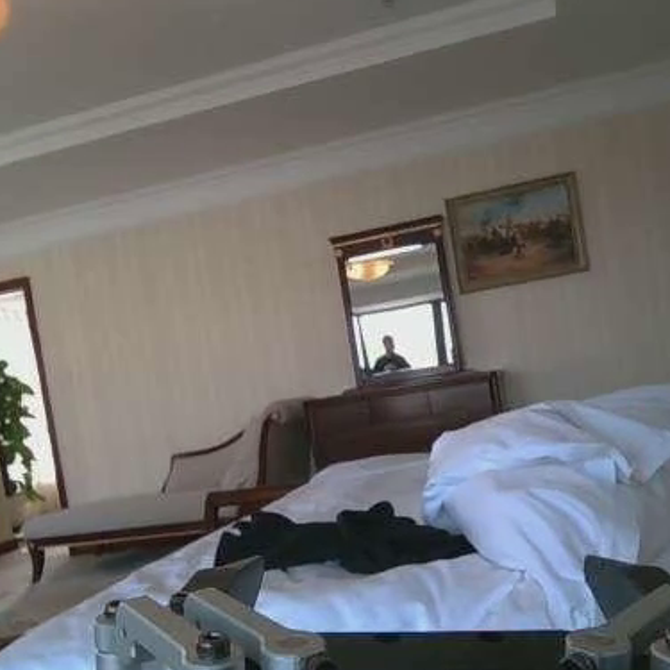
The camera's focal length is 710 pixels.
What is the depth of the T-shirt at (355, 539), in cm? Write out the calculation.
True size ≈ 41.6 cm
Opposite edges: (217, 550), (452, 532)
Apparent size = √((452 − 217)² + (550 − 532)²) = 236 px
Depth = focal length × true size ÷ apparent size = 710 × 41.6 ÷ 236 = 125.2 cm
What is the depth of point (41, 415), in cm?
538.3
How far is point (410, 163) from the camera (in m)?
4.441
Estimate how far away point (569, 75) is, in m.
4.038
